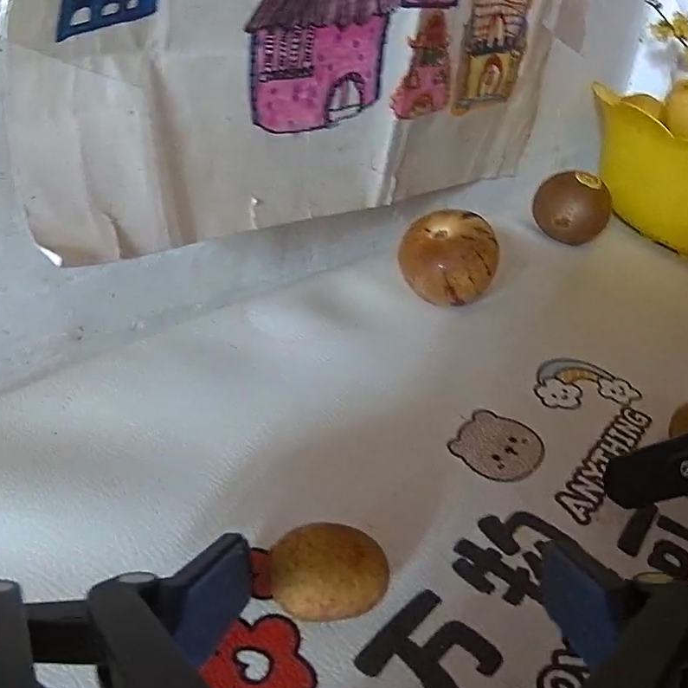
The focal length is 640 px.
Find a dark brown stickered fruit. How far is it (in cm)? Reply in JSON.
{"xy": [572, 207], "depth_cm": 40.7}
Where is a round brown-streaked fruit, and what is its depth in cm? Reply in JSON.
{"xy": [448, 256], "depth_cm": 29.0}
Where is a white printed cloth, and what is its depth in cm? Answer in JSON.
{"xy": [131, 451], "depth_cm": 18.8}
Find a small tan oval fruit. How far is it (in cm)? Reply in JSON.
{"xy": [330, 569], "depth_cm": 14.5}
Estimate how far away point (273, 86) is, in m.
0.226
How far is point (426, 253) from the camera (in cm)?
29.3
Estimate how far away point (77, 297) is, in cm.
20.7
